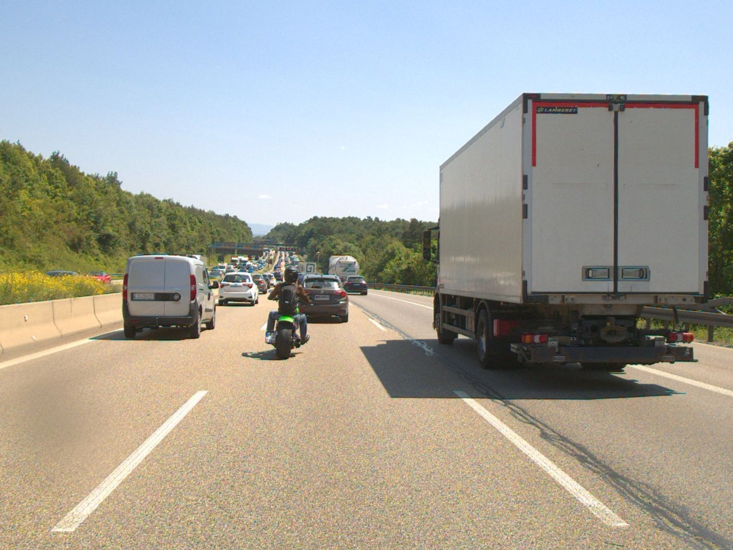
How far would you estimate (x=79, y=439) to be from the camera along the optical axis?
7.56 m

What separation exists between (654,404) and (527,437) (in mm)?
3049

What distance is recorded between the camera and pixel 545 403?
33.7 ft

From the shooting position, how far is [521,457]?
23.3 ft

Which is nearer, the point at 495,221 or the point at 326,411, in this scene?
the point at 326,411

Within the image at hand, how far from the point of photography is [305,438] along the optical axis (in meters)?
7.68

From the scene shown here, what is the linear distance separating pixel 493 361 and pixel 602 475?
23.1 ft

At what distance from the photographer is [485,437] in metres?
8.04

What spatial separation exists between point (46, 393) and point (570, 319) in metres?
7.32

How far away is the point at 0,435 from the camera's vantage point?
7.79 meters

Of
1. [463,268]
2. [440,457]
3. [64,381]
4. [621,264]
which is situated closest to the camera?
[440,457]

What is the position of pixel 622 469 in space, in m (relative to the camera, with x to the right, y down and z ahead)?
(2.09, 1.51, 6.73)

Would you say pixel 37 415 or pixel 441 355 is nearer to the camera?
pixel 37 415

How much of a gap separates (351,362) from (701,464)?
27.4ft

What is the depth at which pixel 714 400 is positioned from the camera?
10.6m

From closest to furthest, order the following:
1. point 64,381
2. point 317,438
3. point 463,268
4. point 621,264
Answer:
point 317,438
point 621,264
point 64,381
point 463,268

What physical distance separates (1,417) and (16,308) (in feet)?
26.8

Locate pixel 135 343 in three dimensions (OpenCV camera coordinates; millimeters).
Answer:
(-5054, 1424, 17822)

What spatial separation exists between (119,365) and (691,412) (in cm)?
900

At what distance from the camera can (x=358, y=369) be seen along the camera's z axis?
44.7ft

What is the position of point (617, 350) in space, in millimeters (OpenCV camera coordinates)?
(3371, 970, 11063)

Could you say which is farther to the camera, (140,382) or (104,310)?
(104,310)

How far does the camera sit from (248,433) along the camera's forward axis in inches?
313
